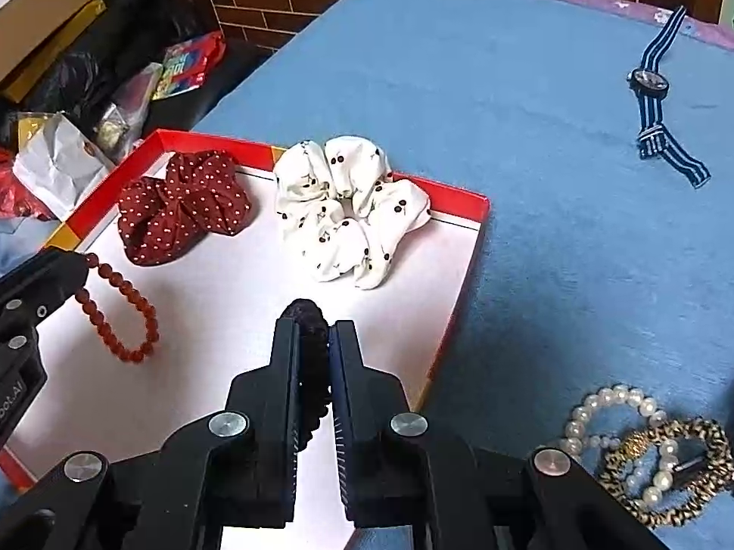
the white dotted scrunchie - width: 0.085m
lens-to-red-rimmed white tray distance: 0.271m
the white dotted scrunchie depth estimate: 0.259m
